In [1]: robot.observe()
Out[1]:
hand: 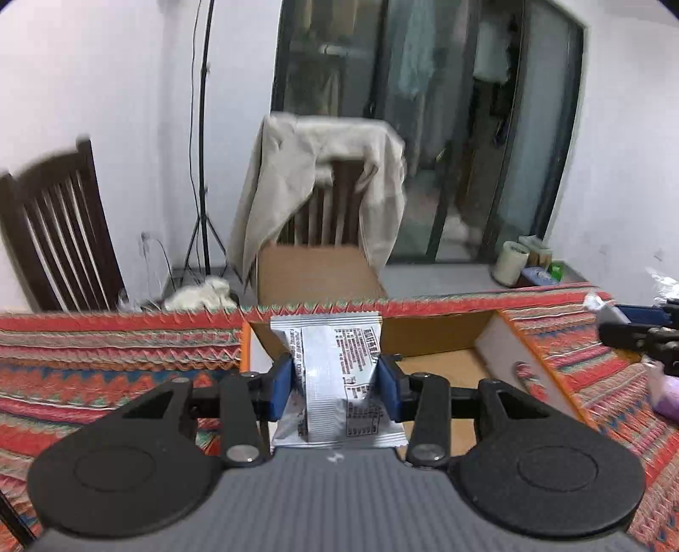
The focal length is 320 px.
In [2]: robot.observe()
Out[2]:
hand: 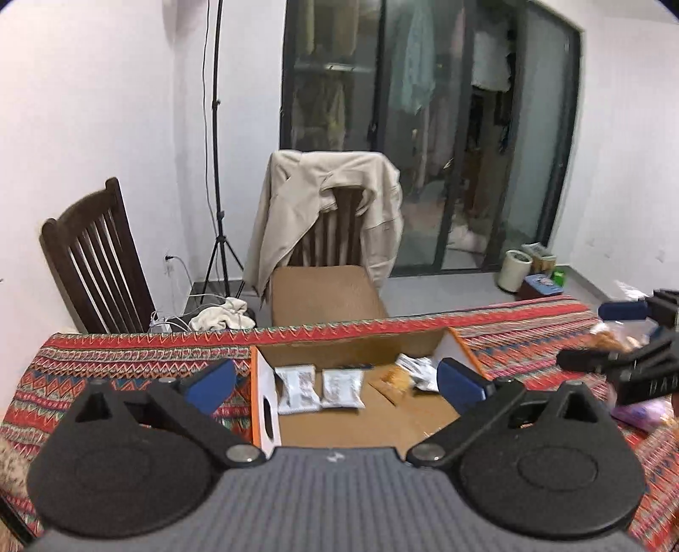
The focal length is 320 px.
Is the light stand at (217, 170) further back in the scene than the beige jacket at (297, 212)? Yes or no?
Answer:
yes
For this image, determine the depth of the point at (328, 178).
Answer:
1.101 m
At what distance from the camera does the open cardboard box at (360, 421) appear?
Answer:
0.421 m
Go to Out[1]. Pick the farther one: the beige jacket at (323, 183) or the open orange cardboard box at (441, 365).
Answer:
the beige jacket
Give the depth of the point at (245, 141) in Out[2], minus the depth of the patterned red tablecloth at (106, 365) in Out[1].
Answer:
1.208 m
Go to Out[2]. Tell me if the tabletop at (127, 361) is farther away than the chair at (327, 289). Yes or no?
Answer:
no
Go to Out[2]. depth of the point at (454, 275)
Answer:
2.324 m
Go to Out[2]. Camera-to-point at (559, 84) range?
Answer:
1.663 m
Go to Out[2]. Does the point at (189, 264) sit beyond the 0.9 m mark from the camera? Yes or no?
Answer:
yes
